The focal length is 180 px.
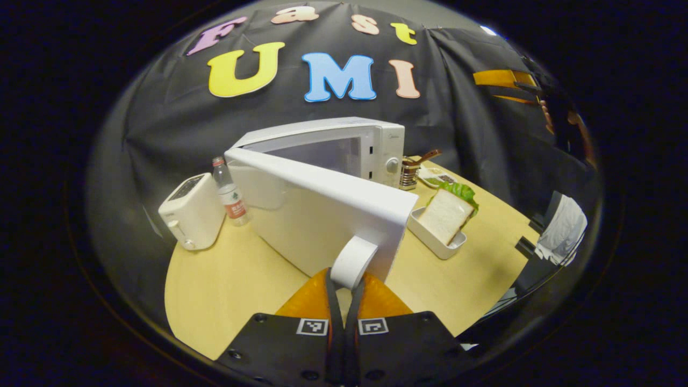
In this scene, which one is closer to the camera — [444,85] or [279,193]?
[279,193]

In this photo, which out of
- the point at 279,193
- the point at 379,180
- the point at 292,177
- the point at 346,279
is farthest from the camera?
the point at 379,180

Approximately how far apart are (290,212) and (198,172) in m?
0.666

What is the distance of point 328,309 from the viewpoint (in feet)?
0.261

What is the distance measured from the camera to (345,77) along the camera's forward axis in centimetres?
63.1

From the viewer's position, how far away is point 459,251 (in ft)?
1.138

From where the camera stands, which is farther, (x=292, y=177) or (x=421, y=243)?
(x=421, y=243)

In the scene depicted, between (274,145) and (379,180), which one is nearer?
(274,145)

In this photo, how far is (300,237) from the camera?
0.210m

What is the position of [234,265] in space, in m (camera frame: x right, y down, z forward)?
(-0.270, 0.194, 0.330)

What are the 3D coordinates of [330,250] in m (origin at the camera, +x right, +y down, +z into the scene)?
(-0.014, 0.066, 0.176)

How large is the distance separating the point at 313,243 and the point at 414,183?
0.544 meters

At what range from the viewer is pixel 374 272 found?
0.476 feet

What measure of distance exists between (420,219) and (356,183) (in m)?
0.331

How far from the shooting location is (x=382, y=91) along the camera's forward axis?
0.724m

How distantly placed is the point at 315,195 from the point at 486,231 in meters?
0.548

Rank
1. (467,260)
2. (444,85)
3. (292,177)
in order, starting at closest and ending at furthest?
1. (292,177)
2. (467,260)
3. (444,85)

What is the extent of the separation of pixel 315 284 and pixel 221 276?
359 mm

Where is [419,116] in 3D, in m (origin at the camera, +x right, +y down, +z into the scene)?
(0.453, -0.547, 0.852)

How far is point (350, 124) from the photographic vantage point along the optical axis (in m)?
0.415

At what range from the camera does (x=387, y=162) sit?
466 mm

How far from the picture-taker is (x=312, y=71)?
21.84 inches

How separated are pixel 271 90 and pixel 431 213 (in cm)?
76.4
